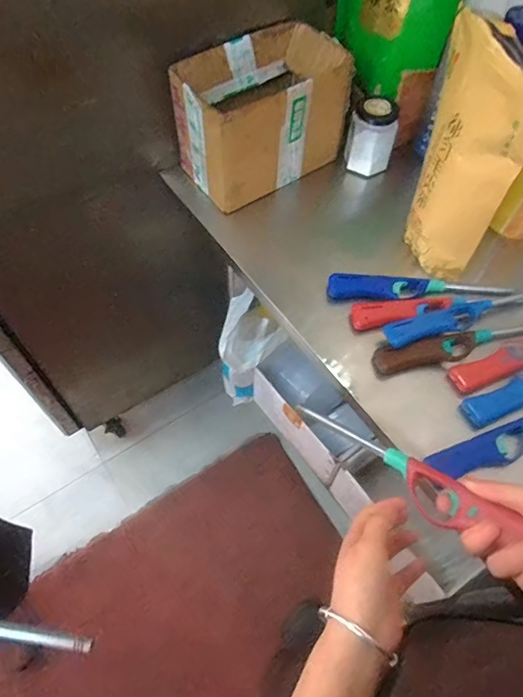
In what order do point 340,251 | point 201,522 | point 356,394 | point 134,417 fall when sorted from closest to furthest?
1. point 356,394
2. point 340,251
3. point 201,522
4. point 134,417

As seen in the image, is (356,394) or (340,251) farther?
(340,251)

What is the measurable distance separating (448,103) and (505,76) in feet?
0.278

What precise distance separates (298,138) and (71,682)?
1.196 meters

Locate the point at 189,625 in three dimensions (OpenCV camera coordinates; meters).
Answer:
(-0.169, 0.655, 1.122)

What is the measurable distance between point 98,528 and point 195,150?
3.243 feet

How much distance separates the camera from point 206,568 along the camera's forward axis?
1.163m

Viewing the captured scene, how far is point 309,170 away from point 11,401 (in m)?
1.019

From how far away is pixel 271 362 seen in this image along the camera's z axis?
3.532 feet

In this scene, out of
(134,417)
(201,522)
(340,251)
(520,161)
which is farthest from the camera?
(134,417)

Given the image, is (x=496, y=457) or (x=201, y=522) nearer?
(x=496, y=457)

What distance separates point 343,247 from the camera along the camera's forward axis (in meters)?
0.848

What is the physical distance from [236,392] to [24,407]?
59.1cm

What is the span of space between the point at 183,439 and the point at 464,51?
3.742 feet

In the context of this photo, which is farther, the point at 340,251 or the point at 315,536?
the point at 315,536

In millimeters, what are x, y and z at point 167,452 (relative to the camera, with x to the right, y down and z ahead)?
(-269, 297, 1363)

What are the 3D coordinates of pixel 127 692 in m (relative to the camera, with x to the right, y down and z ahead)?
(-0.298, 0.766, 1.060)

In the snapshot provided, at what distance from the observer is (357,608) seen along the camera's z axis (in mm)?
333

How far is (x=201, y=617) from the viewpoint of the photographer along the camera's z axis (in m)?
1.130

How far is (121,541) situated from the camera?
3.722ft

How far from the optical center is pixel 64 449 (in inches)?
49.41

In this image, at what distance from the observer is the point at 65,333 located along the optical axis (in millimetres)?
1029

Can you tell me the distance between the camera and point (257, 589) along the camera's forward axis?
116.0 centimetres
